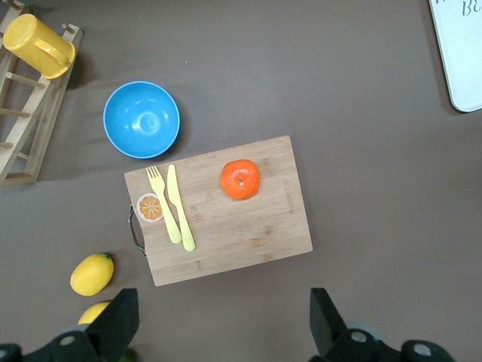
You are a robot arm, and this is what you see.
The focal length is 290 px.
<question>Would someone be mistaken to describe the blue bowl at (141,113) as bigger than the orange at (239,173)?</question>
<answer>No.</answer>
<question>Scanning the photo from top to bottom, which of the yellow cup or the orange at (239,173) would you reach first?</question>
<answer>The yellow cup.</answer>
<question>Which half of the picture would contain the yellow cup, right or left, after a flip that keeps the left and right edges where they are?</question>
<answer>Left.</answer>
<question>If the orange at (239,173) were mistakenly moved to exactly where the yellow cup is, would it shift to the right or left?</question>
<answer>Left.</answer>
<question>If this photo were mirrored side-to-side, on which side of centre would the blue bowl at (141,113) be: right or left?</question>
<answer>Right.</answer>
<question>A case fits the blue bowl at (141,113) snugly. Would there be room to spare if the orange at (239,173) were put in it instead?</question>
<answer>Yes.</answer>
